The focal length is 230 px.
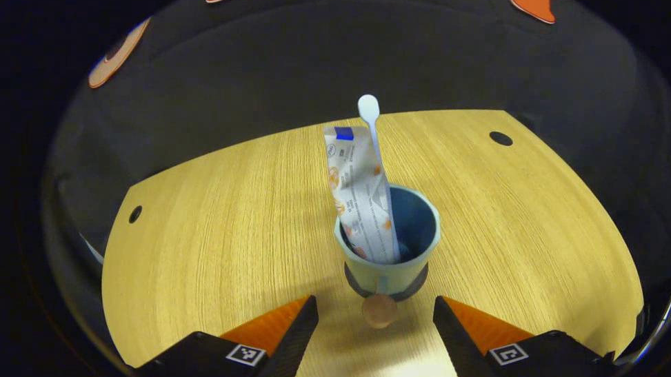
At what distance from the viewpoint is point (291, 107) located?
0.409 metres

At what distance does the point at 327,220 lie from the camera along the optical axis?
0.277 metres

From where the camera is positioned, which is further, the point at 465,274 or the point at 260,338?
the point at 465,274

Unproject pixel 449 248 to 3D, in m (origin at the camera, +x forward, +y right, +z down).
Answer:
(0.220, 0.130, 0.078)

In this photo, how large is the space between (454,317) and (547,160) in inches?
17.47

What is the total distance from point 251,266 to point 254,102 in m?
0.332

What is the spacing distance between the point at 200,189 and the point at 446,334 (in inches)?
17.46

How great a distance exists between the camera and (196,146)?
1.420 feet

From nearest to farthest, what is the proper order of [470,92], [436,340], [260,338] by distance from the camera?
[260,338], [436,340], [470,92]

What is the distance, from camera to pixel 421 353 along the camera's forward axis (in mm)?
143

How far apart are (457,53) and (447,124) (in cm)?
18.8

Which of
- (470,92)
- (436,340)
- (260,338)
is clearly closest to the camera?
(260,338)

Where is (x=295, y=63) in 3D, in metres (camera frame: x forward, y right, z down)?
(0.330, -0.081, -0.251)

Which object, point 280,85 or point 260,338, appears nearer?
point 260,338

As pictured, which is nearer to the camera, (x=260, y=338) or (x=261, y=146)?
(x=260, y=338)

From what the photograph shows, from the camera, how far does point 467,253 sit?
0.212 m

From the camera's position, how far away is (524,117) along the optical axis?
0.415 m

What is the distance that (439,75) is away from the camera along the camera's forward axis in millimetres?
370

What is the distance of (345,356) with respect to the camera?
0.155 m

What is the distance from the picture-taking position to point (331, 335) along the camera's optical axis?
0.175 m

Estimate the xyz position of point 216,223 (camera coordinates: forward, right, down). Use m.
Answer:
(0.305, -0.189, 0.056)

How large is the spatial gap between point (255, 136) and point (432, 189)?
0.378 meters

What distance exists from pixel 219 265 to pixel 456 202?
33.7 cm
